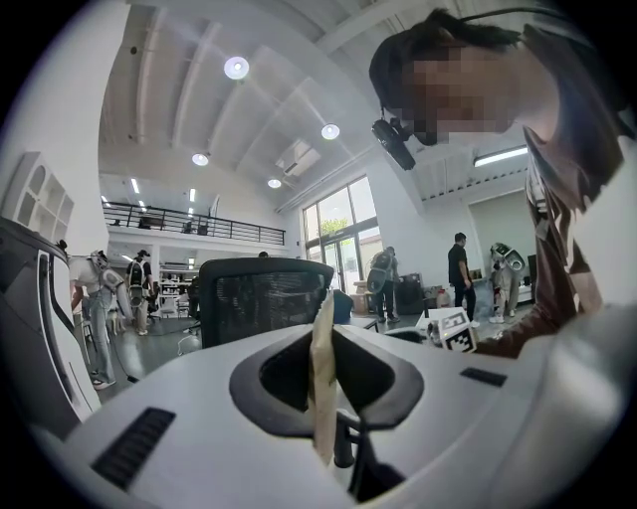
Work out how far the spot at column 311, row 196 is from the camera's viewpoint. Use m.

6.182 metres.

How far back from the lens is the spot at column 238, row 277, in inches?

That's 12.5 inches.

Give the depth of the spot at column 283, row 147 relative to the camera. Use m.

The camera is 4.740 metres from the spot at column 283, row 147.

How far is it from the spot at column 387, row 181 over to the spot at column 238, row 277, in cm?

Roughly 483.7 centimetres in a straight line.

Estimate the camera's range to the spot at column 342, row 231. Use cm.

536.8 centimetres or so.

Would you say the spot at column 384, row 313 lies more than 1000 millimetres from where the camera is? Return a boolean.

True

